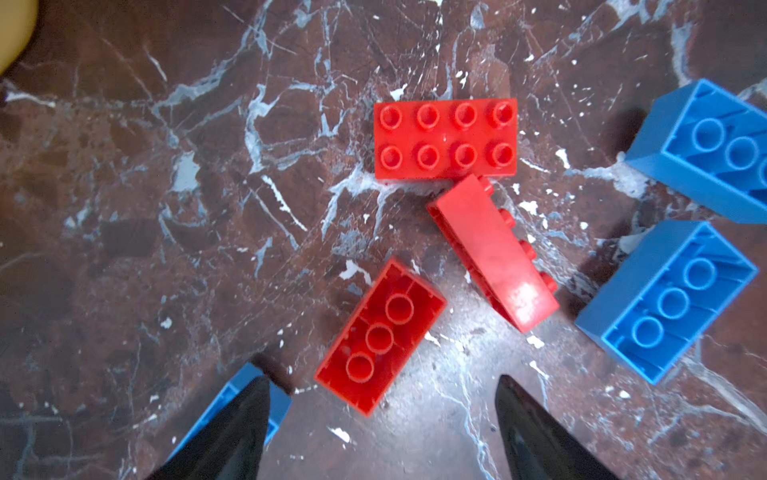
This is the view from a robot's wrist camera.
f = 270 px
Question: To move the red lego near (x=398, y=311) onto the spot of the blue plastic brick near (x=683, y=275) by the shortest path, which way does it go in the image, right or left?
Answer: Right

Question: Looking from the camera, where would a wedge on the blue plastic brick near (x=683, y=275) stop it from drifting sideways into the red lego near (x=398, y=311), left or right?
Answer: Left

